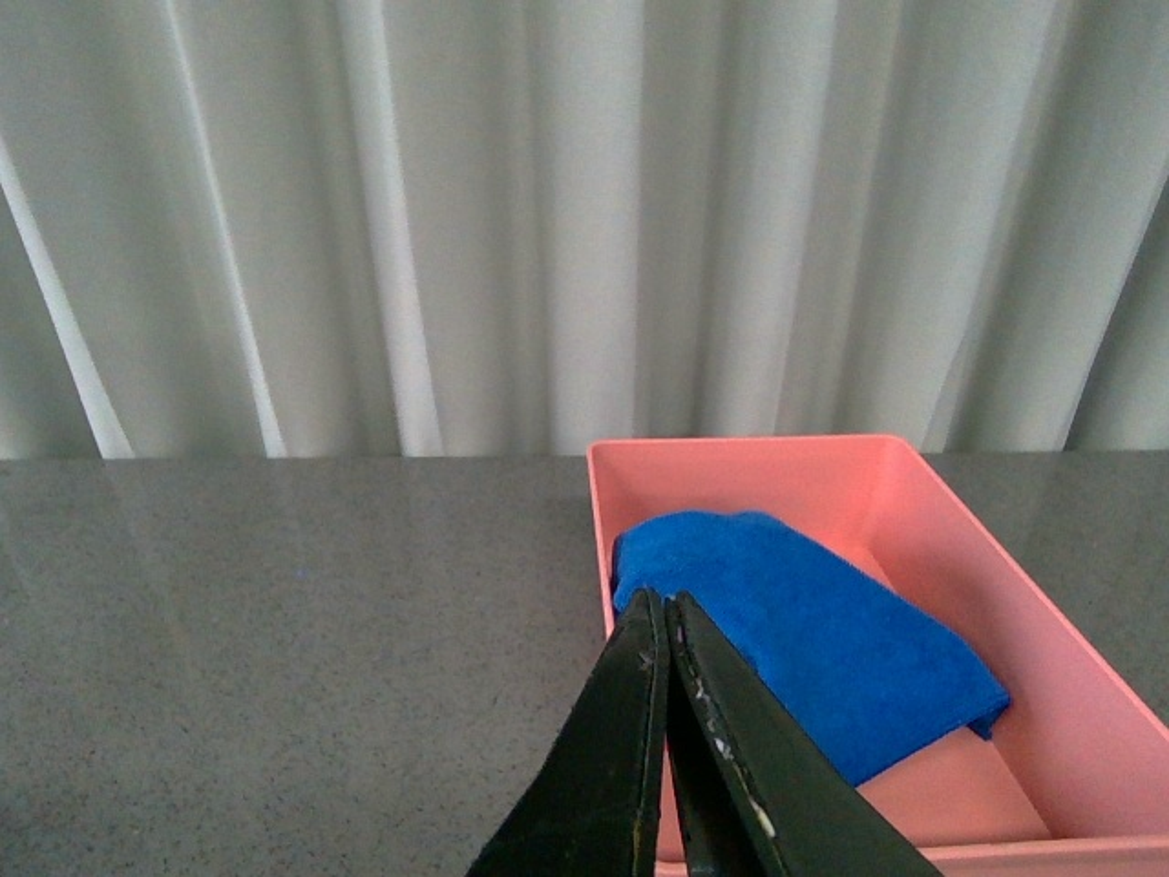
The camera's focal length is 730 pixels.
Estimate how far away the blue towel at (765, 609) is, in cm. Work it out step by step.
Physical span ≈ 19.4 cm
Edge pixels: (645, 523), (941, 735)
Span in the image = √((941 - 645)² + (735 - 523)²) = 364 px
Distance = focal length · physical span / span in the image = 730 · 19.4 / 364 = 38.9 cm
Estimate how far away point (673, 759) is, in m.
0.080
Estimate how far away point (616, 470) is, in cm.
55.9
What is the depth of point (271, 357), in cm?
67.2
